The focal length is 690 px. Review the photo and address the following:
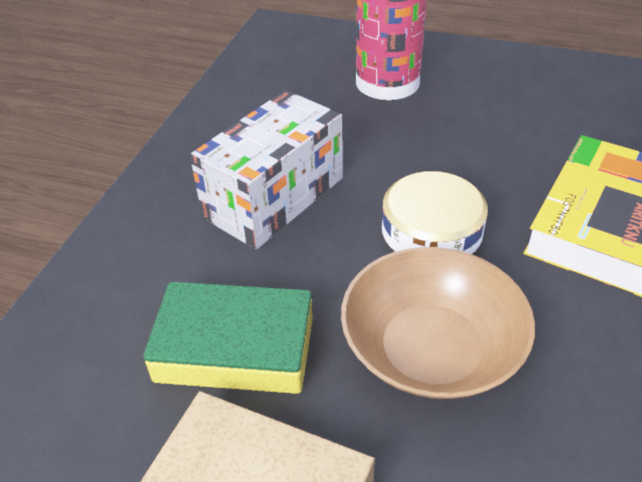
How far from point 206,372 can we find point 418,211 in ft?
0.70

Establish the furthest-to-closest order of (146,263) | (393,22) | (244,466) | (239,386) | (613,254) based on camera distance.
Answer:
1. (393,22)
2. (146,263)
3. (613,254)
4. (239,386)
5. (244,466)

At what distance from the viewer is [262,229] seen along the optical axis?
0.57 meters

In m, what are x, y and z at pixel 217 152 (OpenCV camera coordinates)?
(-0.084, -0.072, 0.561)

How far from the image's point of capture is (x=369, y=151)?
0.67m

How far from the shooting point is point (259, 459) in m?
0.41

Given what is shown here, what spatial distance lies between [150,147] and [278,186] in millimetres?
188

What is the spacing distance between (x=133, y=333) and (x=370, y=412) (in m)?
0.19

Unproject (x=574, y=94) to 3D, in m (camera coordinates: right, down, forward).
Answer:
(0.268, -0.155, 0.733)

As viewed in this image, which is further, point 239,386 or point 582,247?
point 582,247

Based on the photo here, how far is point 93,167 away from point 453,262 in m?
1.65

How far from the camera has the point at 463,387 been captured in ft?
1.53

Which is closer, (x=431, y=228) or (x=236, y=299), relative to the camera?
(x=236, y=299)

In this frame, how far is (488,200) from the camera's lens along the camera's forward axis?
0.62 m

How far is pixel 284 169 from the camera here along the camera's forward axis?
0.56 metres

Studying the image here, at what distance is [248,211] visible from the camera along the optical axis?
0.55 meters

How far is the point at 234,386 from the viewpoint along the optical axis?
1.575 feet

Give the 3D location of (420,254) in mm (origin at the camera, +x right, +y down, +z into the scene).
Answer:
(76, 10, 527)

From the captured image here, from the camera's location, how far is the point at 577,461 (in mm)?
439

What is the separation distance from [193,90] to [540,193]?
0.38 metres

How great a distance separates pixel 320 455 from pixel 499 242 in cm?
25.7

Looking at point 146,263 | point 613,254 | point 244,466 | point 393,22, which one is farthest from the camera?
point 393,22
